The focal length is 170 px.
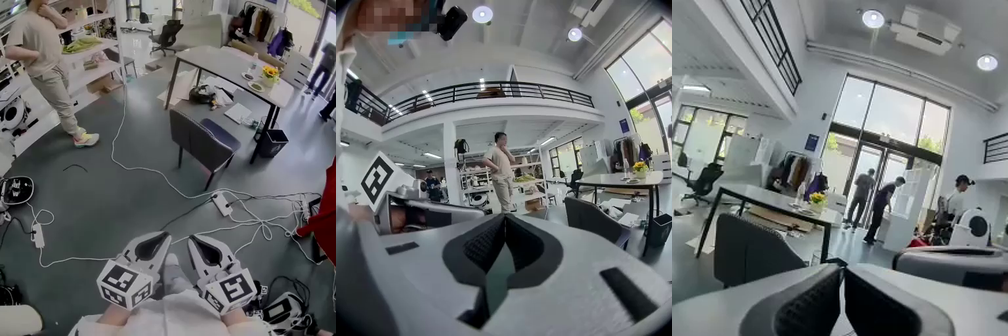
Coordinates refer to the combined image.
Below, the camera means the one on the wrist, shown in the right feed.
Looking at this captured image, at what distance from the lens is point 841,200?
4466mm

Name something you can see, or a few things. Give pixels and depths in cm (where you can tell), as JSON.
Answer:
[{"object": "chair", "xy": [752, 253], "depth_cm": 59.9}, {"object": "table", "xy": [773, 201]}]

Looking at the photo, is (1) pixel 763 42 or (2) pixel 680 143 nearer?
(1) pixel 763 42

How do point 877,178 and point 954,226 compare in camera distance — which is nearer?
point 954,226

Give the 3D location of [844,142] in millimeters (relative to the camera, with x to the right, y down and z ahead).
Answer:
(138, -760, 5149)

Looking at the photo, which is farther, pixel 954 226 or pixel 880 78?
pixel 880 78

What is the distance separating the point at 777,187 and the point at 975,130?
6.238 metres

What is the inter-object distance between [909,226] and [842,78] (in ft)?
15.010

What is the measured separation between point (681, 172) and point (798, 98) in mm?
4793

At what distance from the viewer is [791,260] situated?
0.599m

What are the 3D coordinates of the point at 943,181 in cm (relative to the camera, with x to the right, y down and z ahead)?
(302.4, 38.3, 461.4)

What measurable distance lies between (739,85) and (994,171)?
281.18 inches

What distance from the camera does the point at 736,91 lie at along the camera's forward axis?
4.230 meters

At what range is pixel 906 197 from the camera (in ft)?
13.078

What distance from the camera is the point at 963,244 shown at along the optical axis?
108.5cm

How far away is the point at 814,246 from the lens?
2.604 meters

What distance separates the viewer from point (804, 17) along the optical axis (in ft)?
12.431

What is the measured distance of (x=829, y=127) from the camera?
16.411ft
